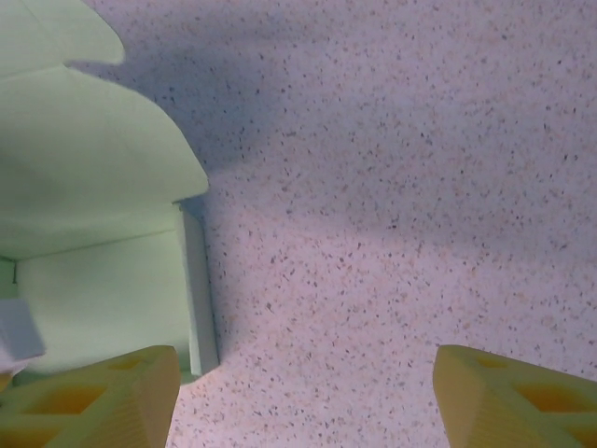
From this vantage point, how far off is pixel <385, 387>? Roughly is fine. Roughly 23 centimetres.
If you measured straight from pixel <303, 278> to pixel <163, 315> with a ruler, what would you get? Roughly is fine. Best guess: 10 centimetres.
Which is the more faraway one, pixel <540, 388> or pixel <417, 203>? That would be pixel <417, 203>.
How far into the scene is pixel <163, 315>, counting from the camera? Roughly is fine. About 26 centimetres from the camera.
